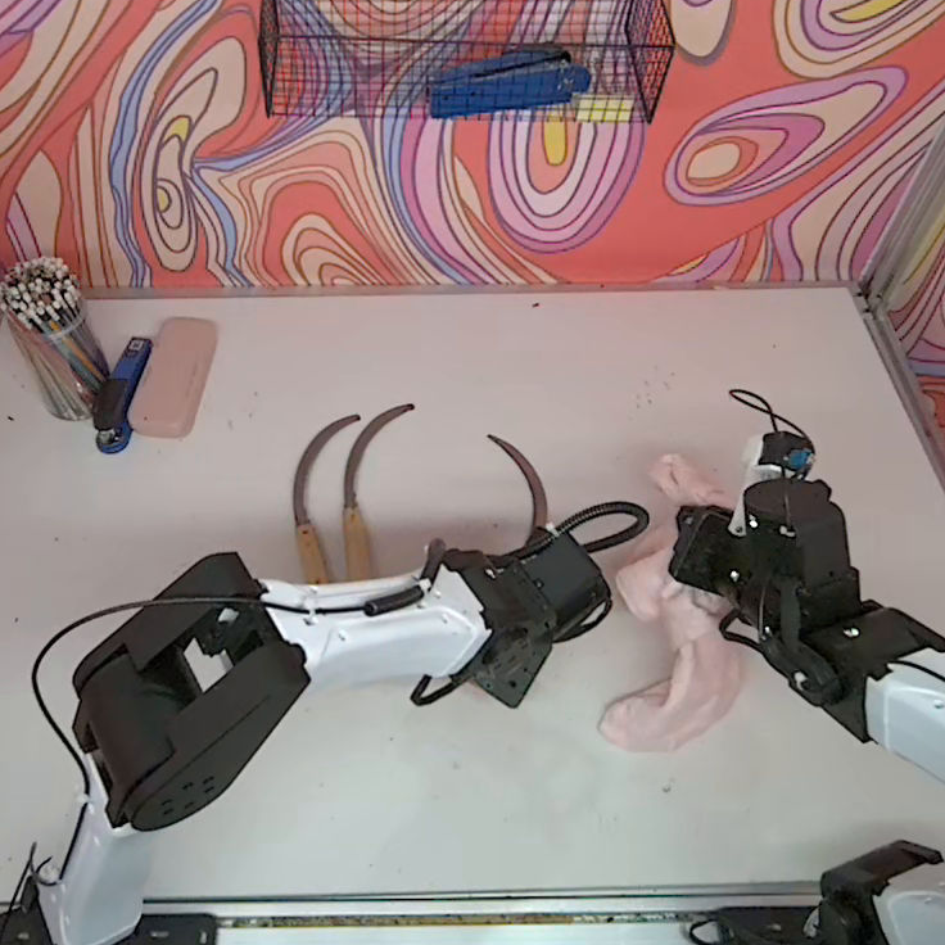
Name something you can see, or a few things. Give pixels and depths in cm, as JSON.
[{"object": "pink rag", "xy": [701, 695], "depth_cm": 82.3}, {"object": "blue tool in basket", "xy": [523, 80], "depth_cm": 92.4}, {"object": "yellow item in basket", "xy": [614, 112], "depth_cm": 86.3}, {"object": "cup of pencils", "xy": [41, 303], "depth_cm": 96.6}, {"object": "pink case", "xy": [173, 379], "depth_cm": 109.8}, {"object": "blue stapler", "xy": [136, 353], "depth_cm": 111.2}]
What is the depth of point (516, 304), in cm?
123.7
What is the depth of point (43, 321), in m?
0.974
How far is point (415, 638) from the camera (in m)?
0.584
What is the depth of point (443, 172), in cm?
113.8
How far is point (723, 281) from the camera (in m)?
1.268
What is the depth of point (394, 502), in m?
1.020
